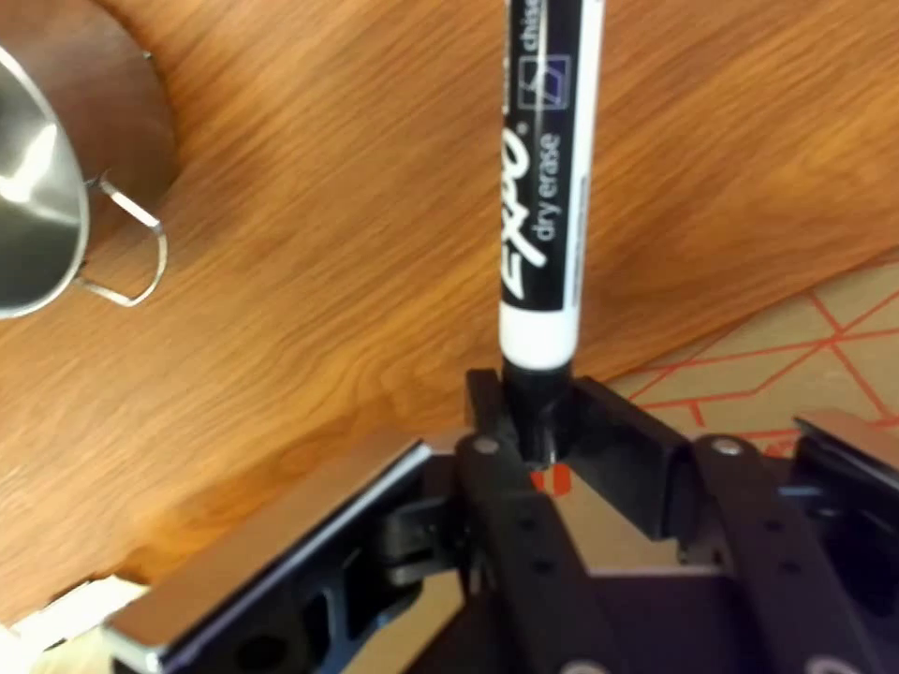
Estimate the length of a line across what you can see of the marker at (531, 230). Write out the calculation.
Real size ≈ 1.6 cm
Edge pixels: (502, 229), (584, 233)
Size in pixels = √((584 − 502)² + (233 − 229)²) = 82 px
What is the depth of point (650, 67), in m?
0.225
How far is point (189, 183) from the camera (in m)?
0.265
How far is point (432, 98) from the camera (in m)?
0.238
